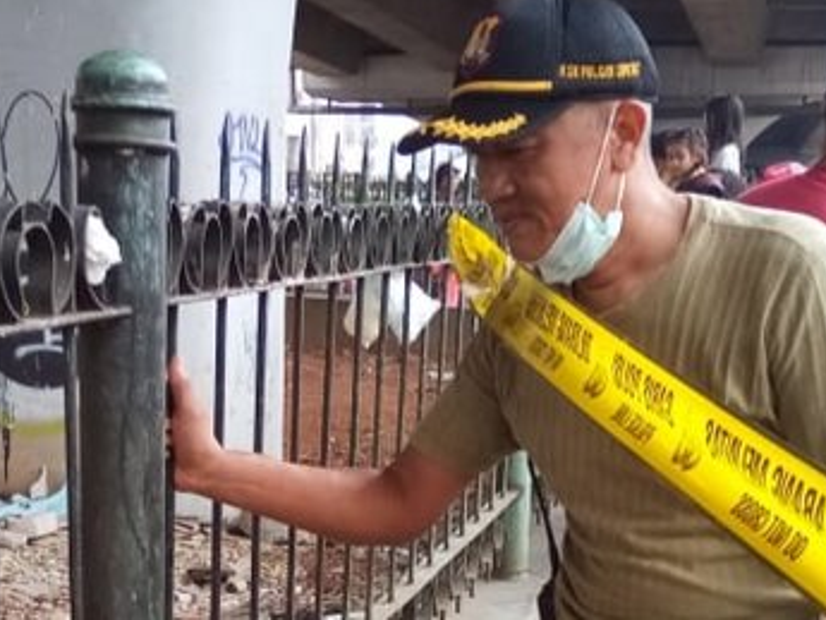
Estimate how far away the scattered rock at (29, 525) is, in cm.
528.5
